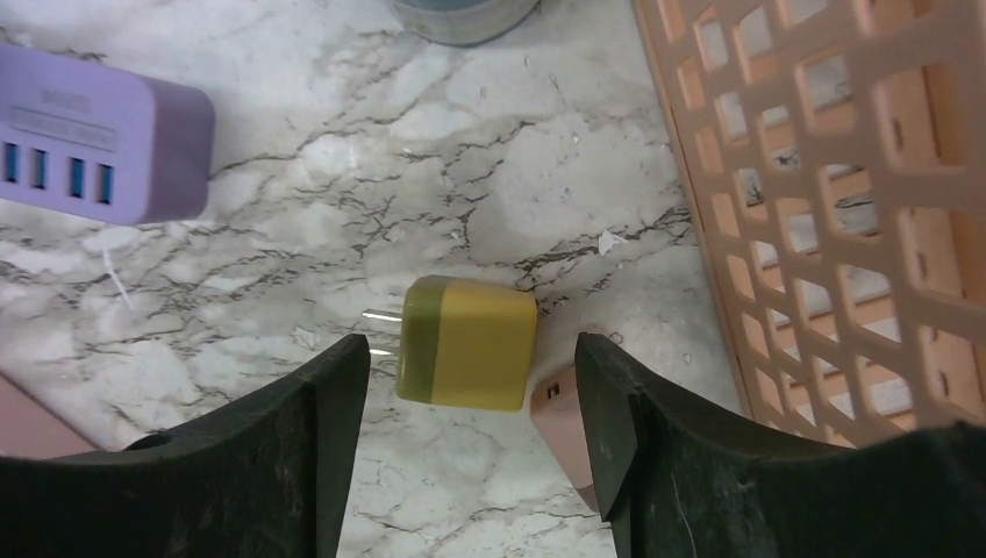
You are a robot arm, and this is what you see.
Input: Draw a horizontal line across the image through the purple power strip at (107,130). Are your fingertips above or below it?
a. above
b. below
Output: b
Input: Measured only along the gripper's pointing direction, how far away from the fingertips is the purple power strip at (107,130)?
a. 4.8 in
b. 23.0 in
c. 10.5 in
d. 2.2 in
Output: d
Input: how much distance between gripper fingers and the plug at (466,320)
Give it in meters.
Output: 0.018 m
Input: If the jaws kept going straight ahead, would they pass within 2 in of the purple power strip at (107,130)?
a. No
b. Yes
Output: a
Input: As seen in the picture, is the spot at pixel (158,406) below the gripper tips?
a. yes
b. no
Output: a
